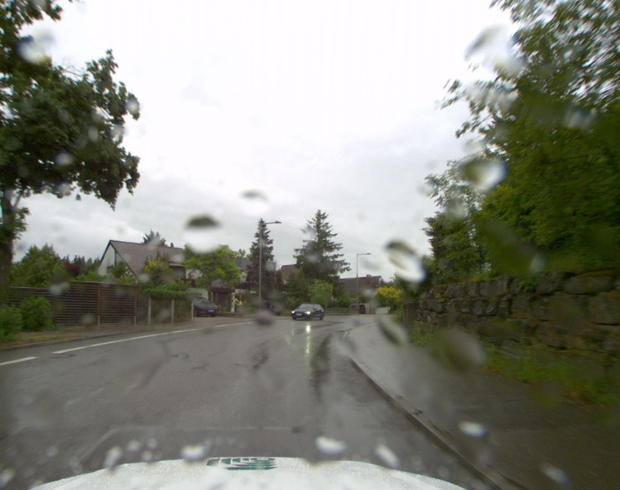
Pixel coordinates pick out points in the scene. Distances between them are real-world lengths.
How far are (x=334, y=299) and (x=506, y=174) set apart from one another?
172 ft

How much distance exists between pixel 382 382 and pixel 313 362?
3.18 metres

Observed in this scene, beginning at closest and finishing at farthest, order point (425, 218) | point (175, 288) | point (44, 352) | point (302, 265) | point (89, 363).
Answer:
point (89, 363), point (44, 352), point (425, 218), point (175, 288), point (302, 265)

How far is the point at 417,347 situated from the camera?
1296 centimetres

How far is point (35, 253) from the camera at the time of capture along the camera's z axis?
37.6 metres

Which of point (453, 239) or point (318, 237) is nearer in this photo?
point (453, 239)

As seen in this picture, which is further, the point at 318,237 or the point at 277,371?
the point at 318,237

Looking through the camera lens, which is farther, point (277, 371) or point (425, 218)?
point (425, 218)

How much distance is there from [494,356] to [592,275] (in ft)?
7.31

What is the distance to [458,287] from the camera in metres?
12.4

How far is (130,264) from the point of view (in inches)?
1342

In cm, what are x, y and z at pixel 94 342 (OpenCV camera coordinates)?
(-705, 308, 1244)

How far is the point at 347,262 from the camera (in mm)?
59544

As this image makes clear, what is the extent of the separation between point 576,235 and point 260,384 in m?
5.47

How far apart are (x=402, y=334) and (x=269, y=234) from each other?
115 ft

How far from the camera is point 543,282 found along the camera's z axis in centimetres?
862

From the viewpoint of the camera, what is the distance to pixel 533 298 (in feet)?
28.7

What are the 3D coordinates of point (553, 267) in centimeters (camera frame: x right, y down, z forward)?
(445, 49, 886)

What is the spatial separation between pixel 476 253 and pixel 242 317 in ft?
69.9

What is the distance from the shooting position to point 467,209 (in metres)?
14.0

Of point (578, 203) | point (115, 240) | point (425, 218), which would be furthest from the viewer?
point (115, 240)

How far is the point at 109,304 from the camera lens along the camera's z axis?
1900 cm

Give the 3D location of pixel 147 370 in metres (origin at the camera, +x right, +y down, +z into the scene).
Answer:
(-3.41, 2.57, 8.12)
